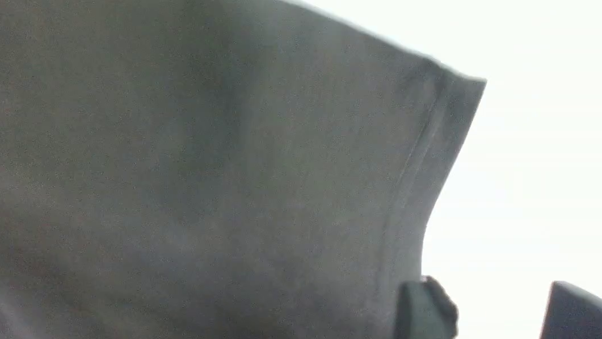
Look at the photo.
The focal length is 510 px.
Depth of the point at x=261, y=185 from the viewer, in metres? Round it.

0.26 metres.

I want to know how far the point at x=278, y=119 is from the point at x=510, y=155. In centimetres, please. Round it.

I'd say 11 centimetres.

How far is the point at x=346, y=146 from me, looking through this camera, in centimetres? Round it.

26 centimetres.

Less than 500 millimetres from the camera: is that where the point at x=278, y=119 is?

yes

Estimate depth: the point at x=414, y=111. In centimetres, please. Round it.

Roughly 26 centimetres.

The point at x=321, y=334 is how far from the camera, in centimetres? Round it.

Around 25 centimetres.

